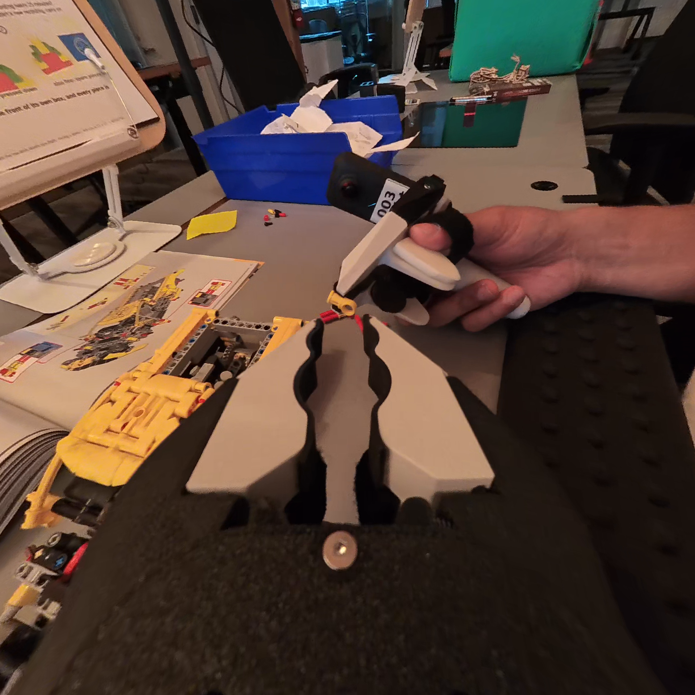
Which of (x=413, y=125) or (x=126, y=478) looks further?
(x=413, y=125)

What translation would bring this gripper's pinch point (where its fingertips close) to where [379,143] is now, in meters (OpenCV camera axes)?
(0.060, -0.365, 0.391)

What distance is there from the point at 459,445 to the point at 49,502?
0.219 metres

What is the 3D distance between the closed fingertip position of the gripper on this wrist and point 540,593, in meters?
0.123

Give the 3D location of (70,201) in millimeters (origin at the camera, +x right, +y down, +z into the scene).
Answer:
(-2494, -1318, 2625)

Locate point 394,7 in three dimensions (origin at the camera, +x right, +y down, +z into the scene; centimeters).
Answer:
(77.2, -564.1, 484.2)

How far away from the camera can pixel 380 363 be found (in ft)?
0.345

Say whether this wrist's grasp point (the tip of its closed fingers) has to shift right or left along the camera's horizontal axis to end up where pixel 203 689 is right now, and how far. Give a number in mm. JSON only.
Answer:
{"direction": "left", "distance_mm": 18}

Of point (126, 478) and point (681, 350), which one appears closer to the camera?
point (126, 478)

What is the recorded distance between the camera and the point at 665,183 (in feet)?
2.571

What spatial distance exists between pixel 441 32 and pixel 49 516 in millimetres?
4564

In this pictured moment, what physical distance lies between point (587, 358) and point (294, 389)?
0.218m

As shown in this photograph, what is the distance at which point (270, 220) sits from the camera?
0.467 metres

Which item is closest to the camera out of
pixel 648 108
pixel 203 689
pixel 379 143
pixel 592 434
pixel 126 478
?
pixel 203 689

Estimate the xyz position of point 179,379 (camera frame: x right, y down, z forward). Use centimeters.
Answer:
(-10.3, 1.9, 17.8)

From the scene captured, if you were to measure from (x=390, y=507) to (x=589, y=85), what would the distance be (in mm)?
1485

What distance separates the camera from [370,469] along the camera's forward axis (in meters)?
0.190

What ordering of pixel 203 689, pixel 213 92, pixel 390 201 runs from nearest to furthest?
pixel 203 689 < pixel 390 201 < pixel 213 92

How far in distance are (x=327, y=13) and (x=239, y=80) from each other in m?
5.375

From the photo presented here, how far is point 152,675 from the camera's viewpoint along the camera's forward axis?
0.038 m

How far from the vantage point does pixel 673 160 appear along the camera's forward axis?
736 mm

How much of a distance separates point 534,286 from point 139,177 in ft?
12.629

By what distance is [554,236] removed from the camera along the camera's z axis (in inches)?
7.95

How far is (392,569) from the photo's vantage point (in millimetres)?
47

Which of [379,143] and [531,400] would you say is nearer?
[531,400]

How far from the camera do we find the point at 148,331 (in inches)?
12.20

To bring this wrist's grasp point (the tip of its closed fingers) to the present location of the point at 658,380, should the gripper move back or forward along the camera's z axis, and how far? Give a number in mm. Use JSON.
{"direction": "forward", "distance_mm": 35}
